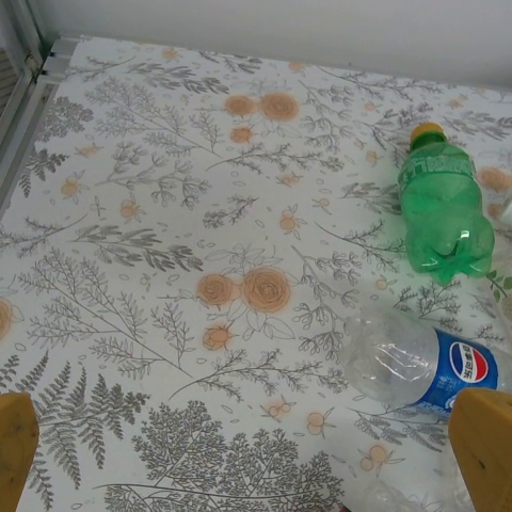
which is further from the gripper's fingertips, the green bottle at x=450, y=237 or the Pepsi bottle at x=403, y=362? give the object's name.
The green bottle

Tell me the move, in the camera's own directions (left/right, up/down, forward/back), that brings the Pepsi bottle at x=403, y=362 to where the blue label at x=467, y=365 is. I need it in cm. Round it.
4 centimetres right, 0 centimetres down, 0 centimetres forward

